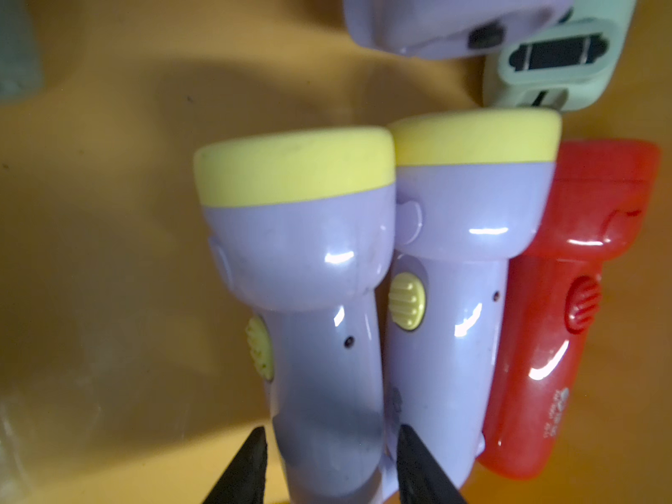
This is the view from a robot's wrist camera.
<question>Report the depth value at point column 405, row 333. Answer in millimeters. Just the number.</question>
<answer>85</answer>
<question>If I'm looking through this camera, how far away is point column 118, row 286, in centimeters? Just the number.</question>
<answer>8.2</answer>
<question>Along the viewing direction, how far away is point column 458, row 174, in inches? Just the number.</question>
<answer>2.6</answer>
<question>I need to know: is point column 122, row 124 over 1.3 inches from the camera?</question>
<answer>Yes</answer>
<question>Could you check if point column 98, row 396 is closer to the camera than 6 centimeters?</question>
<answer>No</answer>
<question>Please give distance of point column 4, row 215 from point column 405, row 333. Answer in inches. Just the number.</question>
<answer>4.4</answer>
